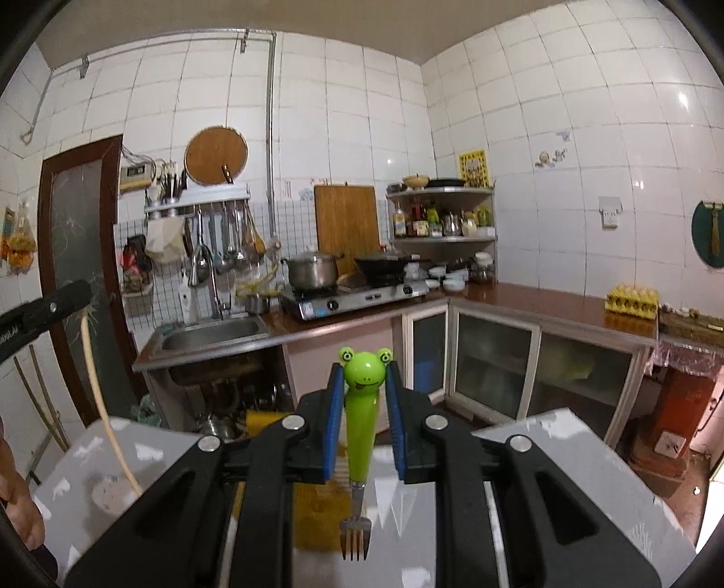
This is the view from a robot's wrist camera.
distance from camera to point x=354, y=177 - 1.74 meters
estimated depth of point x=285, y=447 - 0.06 meters
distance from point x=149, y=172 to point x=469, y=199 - 2.04 meters
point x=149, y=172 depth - 1.06 meters
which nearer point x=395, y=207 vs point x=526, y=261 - point x=526, y=261
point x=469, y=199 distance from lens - 1.79 meters
